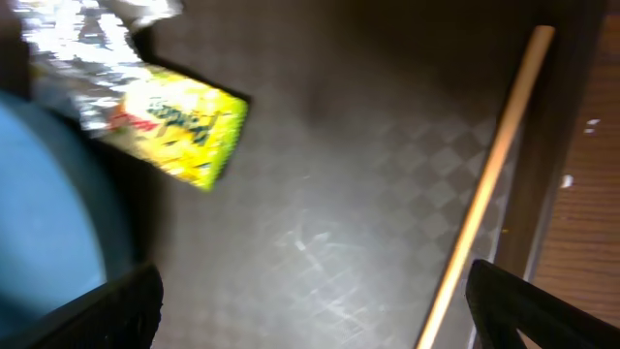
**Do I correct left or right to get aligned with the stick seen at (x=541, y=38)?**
right

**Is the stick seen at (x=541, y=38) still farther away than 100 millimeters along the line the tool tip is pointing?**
No.

